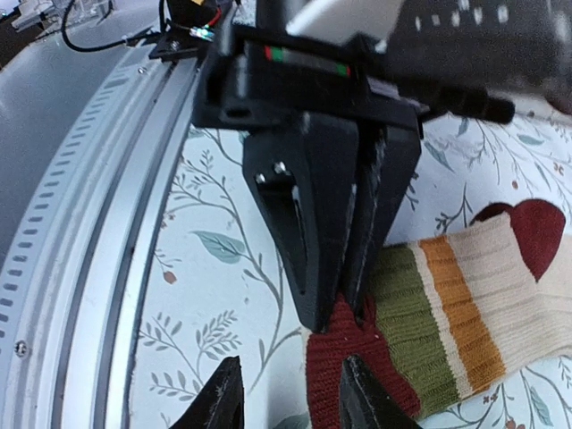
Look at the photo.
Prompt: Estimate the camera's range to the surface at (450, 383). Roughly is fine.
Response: 4 inches

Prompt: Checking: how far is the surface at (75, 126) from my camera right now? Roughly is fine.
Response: 9 inches

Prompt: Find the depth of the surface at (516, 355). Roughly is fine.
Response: 4 inches

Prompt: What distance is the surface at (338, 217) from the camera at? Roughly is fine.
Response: 4 inches

